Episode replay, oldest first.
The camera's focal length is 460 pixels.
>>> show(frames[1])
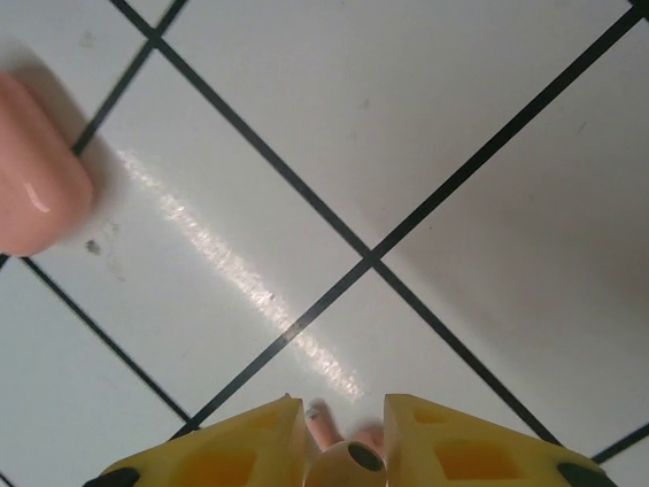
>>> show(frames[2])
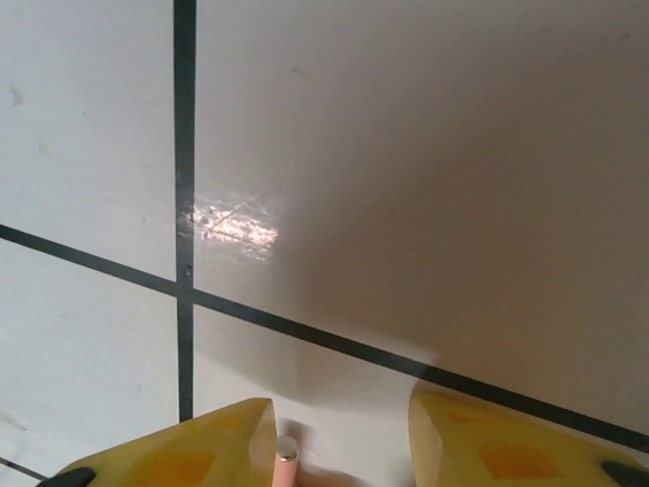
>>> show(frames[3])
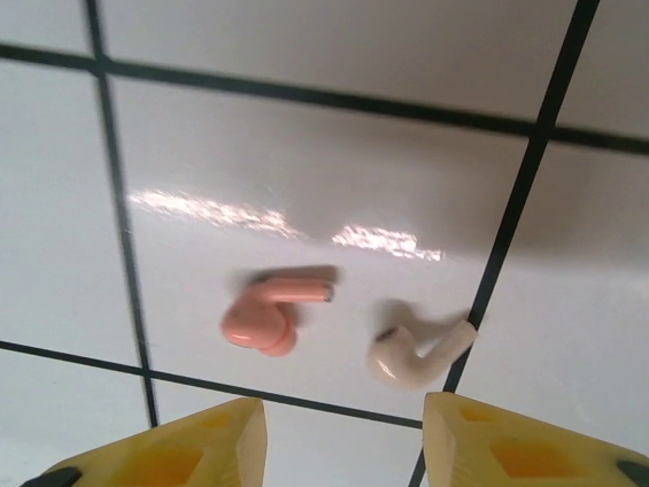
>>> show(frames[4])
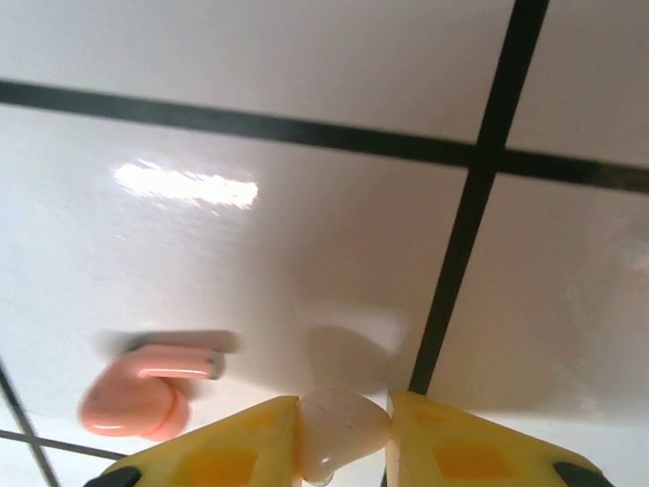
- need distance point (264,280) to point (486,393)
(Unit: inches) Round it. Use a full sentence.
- Taking depth into account, point (264,280) and point (486,393) are 2 in apart.
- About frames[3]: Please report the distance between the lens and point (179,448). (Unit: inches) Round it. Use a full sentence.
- Point (179,448) is at a depth of 3 in.
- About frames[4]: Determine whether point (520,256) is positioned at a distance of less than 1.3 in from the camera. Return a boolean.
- False
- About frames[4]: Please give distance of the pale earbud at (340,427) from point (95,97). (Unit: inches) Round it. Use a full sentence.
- The distance of the pale earbud at (340,427) from point (95,97) is about 3 in.
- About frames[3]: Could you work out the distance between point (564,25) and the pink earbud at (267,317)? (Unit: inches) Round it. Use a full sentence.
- Point (564,25) and the pink earbud at (267,317) are 4 in apart.
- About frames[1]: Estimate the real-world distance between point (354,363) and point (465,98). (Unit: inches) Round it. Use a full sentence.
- The distance from point (354,363) to point (465,98) is 4 in.
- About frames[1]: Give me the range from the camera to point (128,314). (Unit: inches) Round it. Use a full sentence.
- Point (128,314) lies at roughly 7 in from the camera.
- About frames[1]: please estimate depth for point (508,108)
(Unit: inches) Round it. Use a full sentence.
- In camera coordinates, point (508,108) has a depth of 5 in.
